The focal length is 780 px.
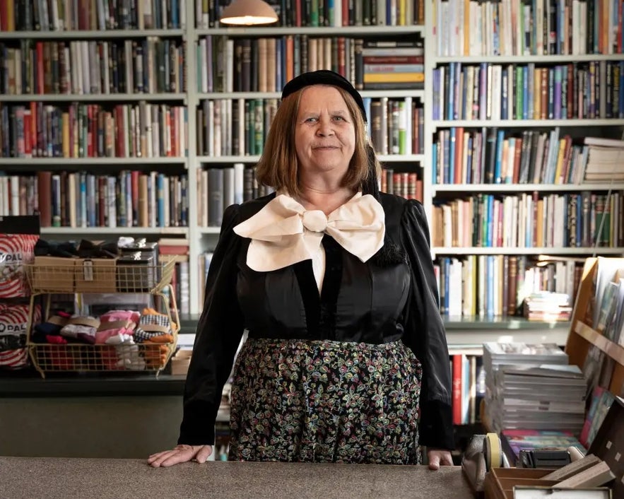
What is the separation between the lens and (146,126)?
3.72 m

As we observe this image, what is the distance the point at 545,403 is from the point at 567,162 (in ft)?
4.82

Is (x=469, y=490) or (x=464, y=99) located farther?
(x=464, y=99)

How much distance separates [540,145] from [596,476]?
280 centimetres

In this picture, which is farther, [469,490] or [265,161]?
[265,161]

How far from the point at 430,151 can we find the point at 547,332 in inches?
39.6

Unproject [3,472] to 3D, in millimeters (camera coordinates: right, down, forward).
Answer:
(-566, 410, 1432)

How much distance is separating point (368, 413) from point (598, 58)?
2634mm

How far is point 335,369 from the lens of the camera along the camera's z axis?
1.59 m

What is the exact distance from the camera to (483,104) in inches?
144

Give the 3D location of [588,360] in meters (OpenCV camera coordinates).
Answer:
(0.96, 0.39, 2.70)

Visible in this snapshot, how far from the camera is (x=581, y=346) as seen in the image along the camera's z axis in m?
2.78

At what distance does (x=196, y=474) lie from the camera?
1.43 metres

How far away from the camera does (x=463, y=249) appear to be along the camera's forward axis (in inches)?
147

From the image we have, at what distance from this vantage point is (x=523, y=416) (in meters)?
2.65

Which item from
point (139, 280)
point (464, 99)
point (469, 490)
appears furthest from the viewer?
point (464, 99)

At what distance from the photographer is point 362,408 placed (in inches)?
63.0

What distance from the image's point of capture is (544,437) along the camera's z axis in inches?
100

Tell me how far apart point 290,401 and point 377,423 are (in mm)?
186

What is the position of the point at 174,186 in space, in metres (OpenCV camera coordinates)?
(-0.66, -0.31, 3.76)

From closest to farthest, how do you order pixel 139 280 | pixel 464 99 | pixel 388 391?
pixel 388 391 < pixel 139 280 < pixel 464 99

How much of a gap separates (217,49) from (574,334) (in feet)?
6.75

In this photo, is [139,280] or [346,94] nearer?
[346,94]
